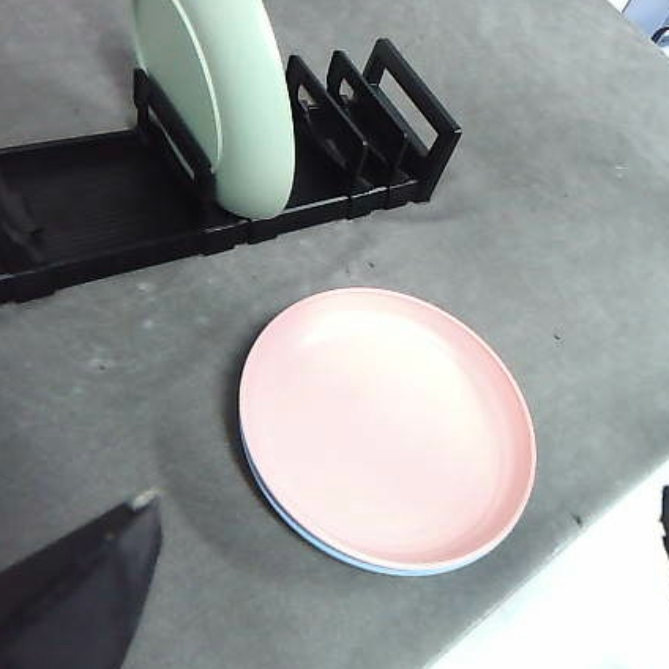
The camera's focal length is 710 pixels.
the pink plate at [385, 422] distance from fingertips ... 36.2 cm
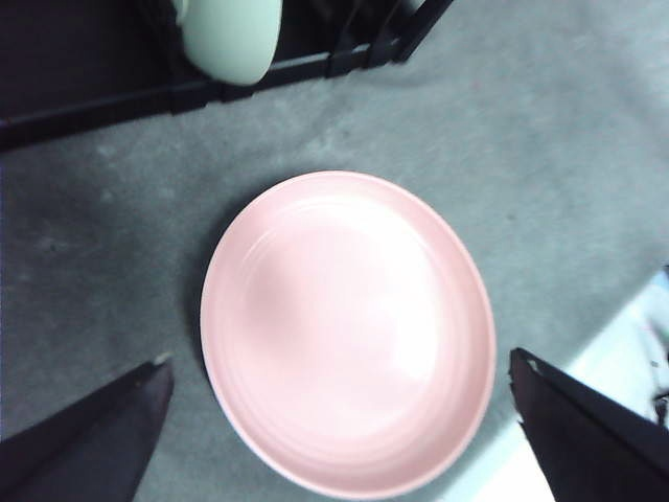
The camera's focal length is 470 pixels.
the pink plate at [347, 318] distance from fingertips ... 19.9 cm
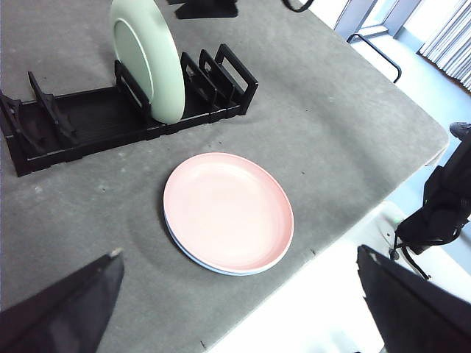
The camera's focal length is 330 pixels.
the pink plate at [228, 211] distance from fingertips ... 39.4 cm
